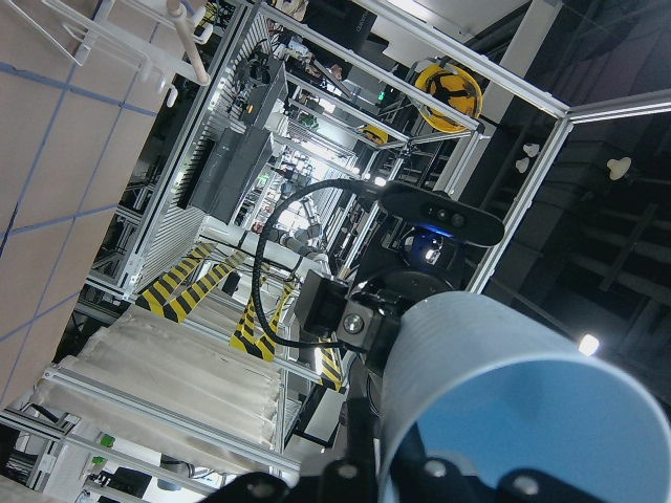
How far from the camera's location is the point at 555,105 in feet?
3.922

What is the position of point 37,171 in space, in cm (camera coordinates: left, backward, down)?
(45.5, -73.3, -12.4)

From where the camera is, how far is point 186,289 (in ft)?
7.198

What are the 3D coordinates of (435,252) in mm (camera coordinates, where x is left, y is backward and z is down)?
(-64, -318, -1)

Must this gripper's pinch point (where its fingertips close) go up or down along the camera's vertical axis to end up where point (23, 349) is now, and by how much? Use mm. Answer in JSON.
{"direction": "down", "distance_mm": 147}

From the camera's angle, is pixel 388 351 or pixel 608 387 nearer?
pixel 608 387

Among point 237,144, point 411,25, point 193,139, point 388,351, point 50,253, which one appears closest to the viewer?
point 388,351

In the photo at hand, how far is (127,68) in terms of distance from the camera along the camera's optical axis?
2.878 ft

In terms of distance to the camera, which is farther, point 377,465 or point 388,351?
point 388,351

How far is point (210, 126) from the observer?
6.009 ft

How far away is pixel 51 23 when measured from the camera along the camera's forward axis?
595 mm

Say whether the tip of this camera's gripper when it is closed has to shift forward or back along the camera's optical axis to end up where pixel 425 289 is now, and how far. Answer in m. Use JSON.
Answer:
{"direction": "forward", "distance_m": 0.141}

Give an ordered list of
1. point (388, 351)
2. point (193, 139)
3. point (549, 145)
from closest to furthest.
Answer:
point (388, 351), point (549, 145), point (193, 139)

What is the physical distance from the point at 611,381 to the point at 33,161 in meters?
0.797

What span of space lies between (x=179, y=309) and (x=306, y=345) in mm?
1849

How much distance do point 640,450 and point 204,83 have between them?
2.315 ft

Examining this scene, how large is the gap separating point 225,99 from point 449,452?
6.135ft

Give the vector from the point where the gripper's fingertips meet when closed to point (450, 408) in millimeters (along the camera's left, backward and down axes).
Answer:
(-34, -40, 6)

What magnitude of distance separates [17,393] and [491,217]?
120.7 centimetres

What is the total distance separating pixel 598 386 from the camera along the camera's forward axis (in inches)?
5.56

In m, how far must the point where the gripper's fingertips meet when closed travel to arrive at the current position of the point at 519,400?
0.060

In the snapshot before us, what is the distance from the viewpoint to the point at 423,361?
0.472 feet

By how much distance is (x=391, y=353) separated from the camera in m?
0.178

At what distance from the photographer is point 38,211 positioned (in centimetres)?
79.8

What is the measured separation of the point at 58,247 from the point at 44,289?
101 mm

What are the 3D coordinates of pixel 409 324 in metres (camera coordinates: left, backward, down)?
(-0.027, -0.185, 0.027)

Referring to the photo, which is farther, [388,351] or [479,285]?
[479,285]
